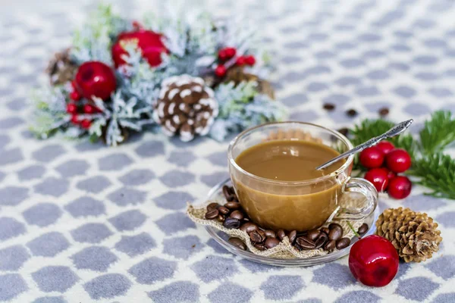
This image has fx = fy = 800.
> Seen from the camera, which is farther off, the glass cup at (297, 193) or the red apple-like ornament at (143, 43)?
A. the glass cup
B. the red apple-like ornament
B
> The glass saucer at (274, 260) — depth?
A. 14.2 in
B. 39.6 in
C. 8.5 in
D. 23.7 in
D
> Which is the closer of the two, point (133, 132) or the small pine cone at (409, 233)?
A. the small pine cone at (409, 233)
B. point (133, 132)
A
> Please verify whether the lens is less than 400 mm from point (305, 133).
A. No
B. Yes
A
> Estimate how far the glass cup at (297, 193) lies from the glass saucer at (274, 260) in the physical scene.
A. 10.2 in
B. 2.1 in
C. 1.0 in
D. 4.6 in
B
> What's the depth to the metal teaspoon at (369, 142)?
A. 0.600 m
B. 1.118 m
A
